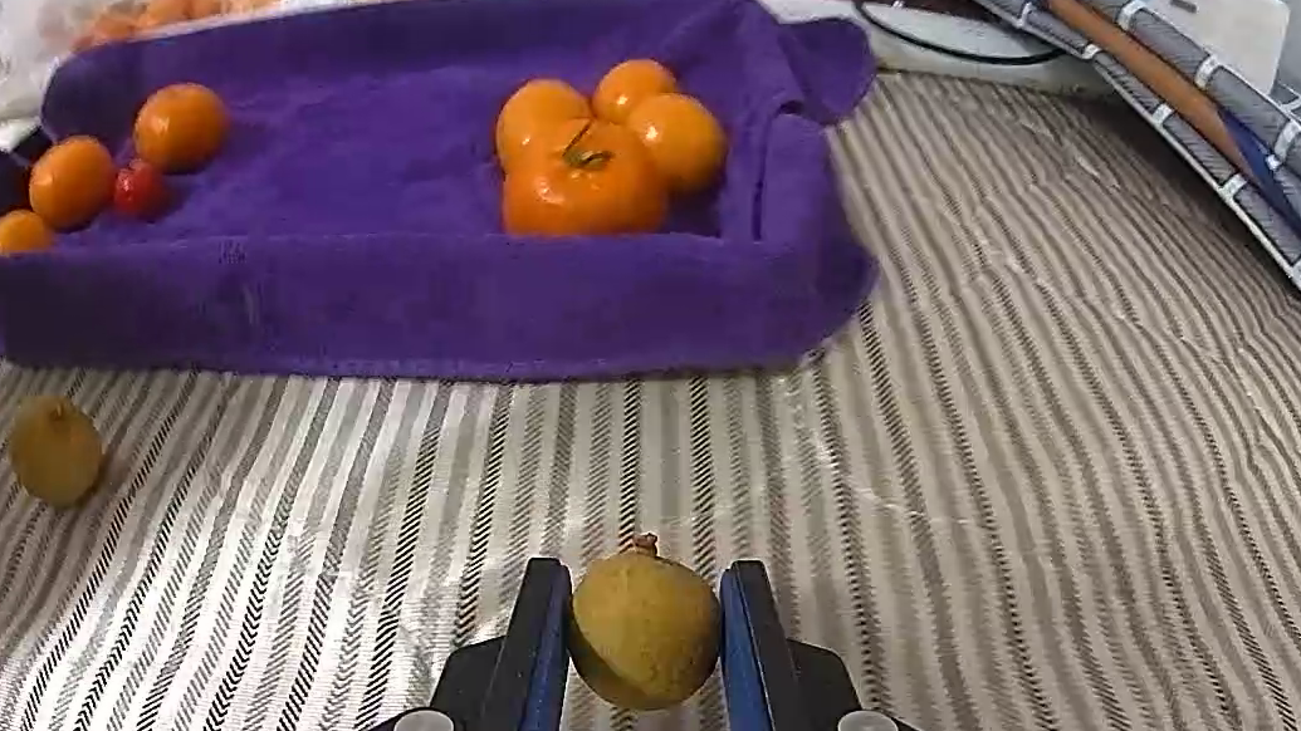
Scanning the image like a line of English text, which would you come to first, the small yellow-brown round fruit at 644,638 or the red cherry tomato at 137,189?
the red cherry tomato
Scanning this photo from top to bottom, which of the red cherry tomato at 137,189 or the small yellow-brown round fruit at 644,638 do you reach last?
the small yellow-brown round fruit
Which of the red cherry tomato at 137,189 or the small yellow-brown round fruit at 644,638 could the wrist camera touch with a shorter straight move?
the small yellow-brown round fruit
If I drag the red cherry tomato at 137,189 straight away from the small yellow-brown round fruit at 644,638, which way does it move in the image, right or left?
left
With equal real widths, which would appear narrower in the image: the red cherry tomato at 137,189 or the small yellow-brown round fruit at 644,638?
the red cherry tomato
